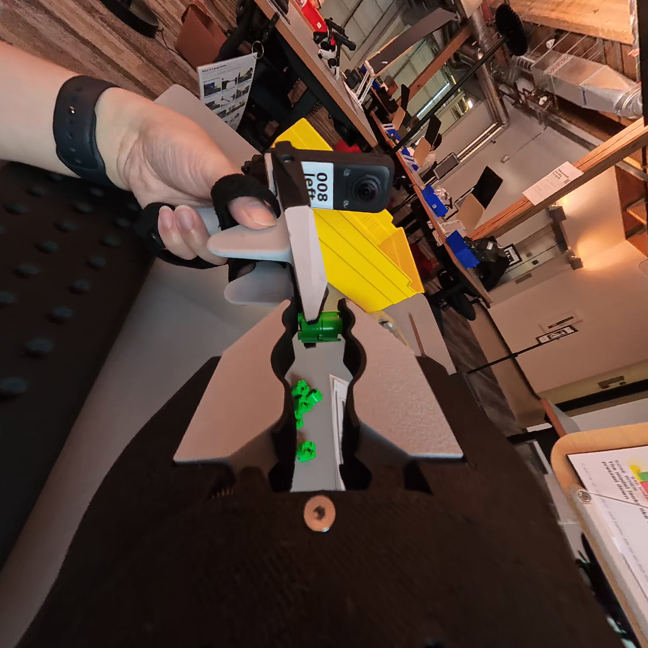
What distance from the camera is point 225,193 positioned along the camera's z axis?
14.9 cm

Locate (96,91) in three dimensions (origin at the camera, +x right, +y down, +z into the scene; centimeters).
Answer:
(-14.5, -14.7, 17.3)

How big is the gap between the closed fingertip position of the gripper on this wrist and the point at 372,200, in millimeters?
131

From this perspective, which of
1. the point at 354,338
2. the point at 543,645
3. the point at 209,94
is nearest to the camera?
the point at 543,645

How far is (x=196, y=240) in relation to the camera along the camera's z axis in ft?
0.597

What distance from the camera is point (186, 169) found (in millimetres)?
176

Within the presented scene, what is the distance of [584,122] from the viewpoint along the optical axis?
456.6 centimetres

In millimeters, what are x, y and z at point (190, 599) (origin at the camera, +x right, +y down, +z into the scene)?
(-20, 41, 41)

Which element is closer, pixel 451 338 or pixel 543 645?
pixel 543 645

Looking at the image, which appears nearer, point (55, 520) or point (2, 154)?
point (55, 520)

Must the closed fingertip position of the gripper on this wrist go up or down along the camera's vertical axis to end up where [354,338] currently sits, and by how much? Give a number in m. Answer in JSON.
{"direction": "down", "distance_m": 0.019}

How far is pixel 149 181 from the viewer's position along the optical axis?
0.188 meters

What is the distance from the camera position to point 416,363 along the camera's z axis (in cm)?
9.1

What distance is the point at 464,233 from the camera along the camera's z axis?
2.346m

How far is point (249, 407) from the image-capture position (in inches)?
2.98

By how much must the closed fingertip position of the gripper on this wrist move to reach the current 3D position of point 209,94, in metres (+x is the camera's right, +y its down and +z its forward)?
(-0.453, -0.899, 0.928)

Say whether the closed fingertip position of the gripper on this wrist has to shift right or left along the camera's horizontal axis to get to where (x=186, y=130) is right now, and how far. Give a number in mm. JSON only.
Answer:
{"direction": "left", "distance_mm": 88}

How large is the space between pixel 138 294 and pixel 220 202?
0.385ft

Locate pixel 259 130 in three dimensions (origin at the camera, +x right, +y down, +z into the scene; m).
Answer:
(-0.414, -1.234, 1.733)

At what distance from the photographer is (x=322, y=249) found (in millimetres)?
395

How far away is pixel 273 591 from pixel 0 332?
0.180 m

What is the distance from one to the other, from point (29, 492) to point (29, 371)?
0.055m

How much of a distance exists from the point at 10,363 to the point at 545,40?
7.179m

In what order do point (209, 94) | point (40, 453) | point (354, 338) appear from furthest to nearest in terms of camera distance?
point (209, 94) > point (40, 453) > point (354, 338)

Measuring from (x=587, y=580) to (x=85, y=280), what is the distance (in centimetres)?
316.3

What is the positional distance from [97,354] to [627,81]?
520.1 centimetres

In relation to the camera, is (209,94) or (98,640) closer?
(98,640)
